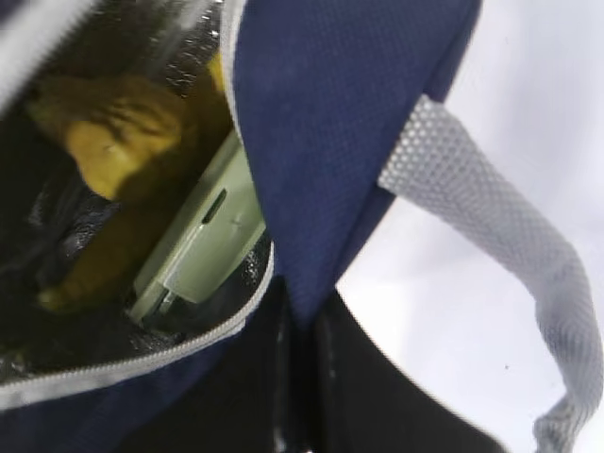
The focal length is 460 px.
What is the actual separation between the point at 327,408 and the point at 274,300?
3.7cm

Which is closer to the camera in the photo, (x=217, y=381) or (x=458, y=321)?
(x=217, y=381)

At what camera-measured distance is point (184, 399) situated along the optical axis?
0.225 feet

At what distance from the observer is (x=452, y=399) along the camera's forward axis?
0.313 m

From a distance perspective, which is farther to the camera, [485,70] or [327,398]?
[485,70]

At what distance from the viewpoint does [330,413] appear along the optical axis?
6.5 cm

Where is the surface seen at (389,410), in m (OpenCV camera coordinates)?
(0.012, 0.028, 0.065)

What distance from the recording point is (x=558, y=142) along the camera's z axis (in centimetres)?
30.4

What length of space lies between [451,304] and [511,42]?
17.6cm

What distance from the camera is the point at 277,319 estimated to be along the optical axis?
0.093 m

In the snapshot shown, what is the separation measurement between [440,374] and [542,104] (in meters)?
0.191

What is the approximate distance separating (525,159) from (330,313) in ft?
0.853

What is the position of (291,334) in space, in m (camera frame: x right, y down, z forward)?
(-0.003, 0.025, 0.092)

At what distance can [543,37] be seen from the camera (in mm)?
302

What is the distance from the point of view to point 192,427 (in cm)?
6.1

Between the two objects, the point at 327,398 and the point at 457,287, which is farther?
the point at 457,287

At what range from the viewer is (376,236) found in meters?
0.317
